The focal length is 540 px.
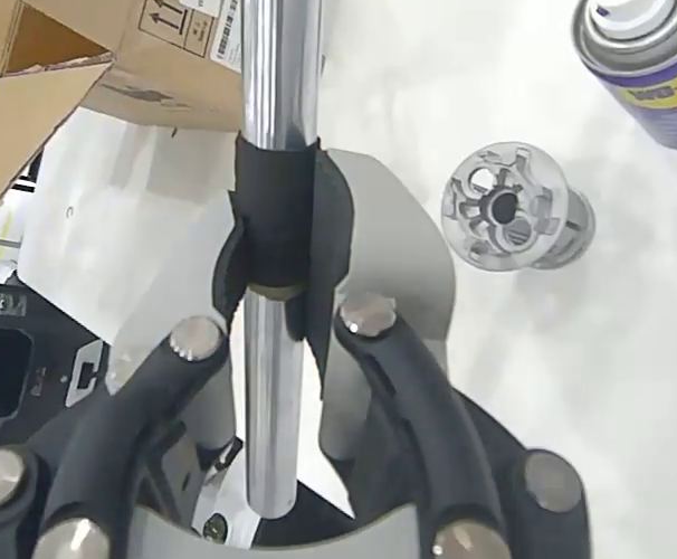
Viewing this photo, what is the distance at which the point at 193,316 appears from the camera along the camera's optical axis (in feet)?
0.293

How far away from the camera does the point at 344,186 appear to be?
0.106m

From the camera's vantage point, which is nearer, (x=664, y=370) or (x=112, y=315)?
(x=664, y=370)

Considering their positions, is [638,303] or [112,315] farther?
[112,315]

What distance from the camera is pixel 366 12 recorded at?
378 mm

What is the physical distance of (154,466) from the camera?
7.7 centimetres

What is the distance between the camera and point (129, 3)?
288mm

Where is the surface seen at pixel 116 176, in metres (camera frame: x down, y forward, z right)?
(-0.117, 0.649, -0.278)

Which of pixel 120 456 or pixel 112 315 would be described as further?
pixel 112 315

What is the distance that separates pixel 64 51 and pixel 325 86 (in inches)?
12.58

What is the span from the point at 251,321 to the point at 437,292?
0.050m

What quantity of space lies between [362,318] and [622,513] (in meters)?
0.229

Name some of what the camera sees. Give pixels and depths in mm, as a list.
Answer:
- small metal spool [516, 207]: 235 mm
- blue spray can [664, 54]: 165 mm

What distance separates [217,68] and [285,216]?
0.272 meters

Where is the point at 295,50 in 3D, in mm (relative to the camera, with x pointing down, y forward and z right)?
(-40, 95, -8)

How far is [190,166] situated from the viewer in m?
0.531

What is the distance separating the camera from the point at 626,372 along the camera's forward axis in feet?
0.853

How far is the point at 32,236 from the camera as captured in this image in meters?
0.836
